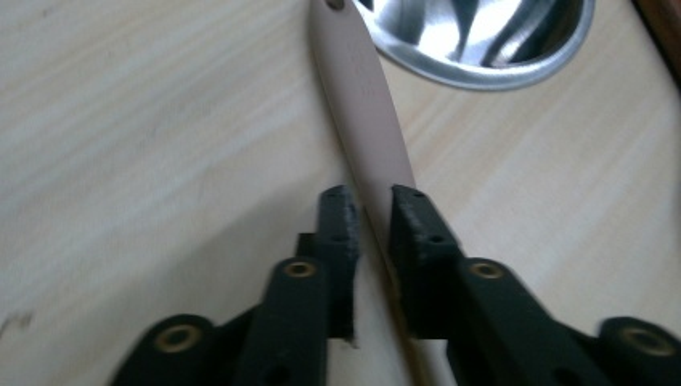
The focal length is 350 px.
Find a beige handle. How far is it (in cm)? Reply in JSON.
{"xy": [354, 78], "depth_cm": 11.8}
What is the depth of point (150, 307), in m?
0.110
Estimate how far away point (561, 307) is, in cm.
13.8
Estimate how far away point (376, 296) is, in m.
0.125
